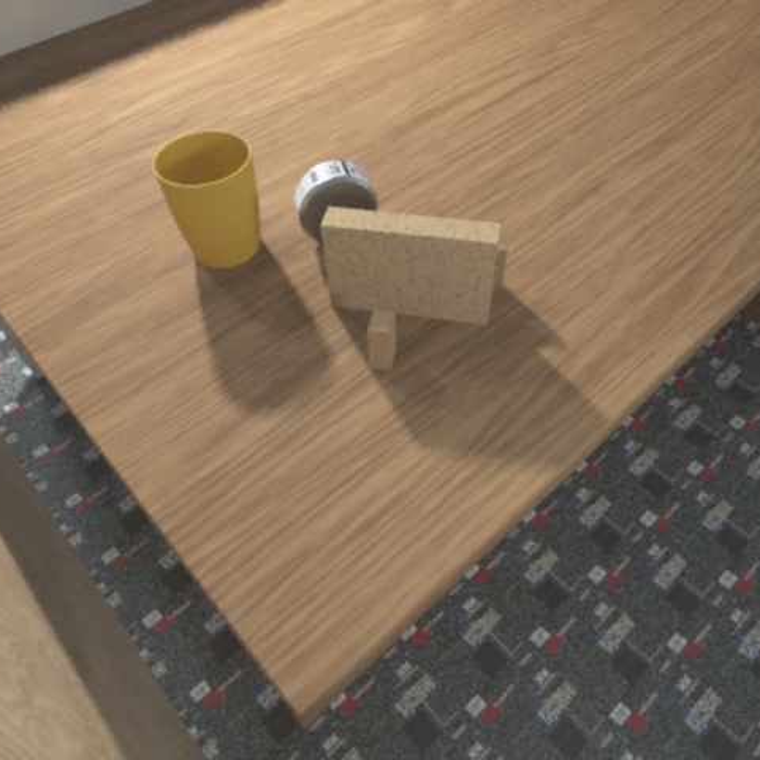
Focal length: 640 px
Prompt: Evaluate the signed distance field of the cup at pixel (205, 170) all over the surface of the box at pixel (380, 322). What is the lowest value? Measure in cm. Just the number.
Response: 18.1

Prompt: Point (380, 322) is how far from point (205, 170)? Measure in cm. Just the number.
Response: 28.4

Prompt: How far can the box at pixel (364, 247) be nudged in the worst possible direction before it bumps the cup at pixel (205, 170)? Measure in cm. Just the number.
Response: 9.7

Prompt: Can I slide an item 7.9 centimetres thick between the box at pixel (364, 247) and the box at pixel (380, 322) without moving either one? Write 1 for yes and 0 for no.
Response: 0

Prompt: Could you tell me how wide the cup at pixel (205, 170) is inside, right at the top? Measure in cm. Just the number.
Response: 9.2

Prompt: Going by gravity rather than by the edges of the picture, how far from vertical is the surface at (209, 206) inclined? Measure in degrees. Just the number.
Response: 2

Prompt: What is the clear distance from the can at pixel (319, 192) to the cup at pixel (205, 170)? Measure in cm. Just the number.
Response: 3.7

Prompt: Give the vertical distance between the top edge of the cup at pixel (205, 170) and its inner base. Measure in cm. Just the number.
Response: 10.7

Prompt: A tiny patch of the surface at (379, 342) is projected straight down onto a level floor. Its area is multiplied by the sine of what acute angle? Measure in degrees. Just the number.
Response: 0

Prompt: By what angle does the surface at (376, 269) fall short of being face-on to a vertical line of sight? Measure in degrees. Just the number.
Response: 90

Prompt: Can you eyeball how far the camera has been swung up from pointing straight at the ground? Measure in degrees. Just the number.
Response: 38

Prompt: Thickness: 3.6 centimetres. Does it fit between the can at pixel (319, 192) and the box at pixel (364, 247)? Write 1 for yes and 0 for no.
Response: 1

